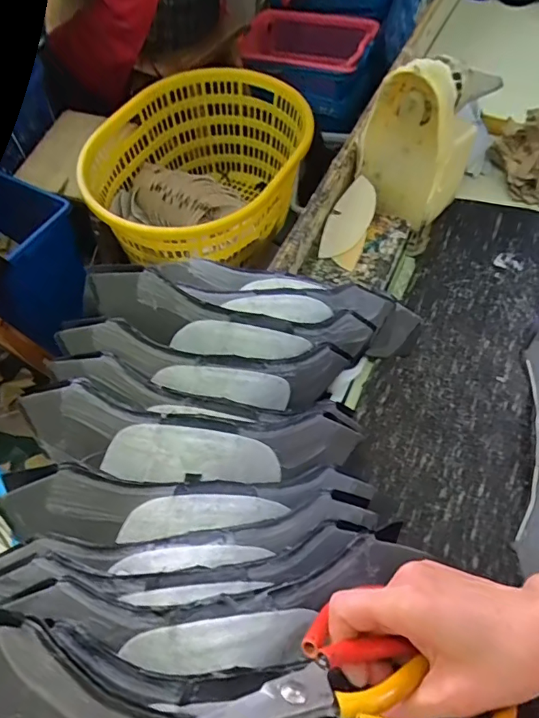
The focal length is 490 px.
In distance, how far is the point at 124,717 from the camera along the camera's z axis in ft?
0.813

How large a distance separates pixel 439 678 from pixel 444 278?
0.500m

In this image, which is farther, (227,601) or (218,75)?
(218,75)

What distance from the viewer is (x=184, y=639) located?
0.287m

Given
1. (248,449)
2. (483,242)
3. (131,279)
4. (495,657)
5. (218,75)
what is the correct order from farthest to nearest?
(218,75), (483,242), (131,279), (248,449), (495,657)

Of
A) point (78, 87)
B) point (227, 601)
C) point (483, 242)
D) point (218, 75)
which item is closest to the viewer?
point (227, 601)

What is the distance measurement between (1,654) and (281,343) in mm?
309

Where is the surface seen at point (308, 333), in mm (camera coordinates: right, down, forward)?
(38, -25, 484)

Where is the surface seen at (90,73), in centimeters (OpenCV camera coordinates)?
(-46.4, -74.2, 127.1)

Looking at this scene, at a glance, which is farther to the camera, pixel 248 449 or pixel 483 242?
pixel 483 242

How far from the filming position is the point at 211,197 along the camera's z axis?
1.150 meters

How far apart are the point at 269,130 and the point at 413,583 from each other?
3.916 ft

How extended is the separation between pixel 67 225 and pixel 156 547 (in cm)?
92.0

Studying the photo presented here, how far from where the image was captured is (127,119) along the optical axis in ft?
3.691

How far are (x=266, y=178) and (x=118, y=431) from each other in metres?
1.117

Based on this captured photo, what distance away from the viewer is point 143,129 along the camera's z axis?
1175mm

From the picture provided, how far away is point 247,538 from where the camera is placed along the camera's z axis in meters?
0.350

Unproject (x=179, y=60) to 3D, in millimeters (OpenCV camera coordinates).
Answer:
(-226, -754, 1239)

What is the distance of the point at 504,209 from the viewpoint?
70.1 centimetres

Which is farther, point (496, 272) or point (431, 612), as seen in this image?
point (496, 272)

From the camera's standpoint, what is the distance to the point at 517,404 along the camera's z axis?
55.0 centimetres

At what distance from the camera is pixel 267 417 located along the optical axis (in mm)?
428

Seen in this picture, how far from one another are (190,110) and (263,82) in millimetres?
204
